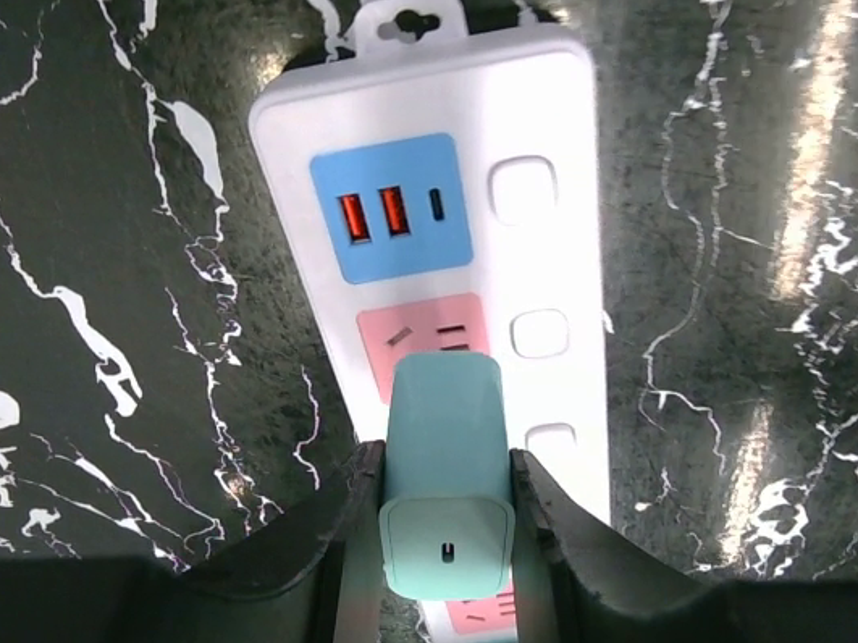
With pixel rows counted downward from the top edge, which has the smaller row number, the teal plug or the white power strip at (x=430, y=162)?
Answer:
the white power strip
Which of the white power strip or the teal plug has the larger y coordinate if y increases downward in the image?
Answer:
the teal plug
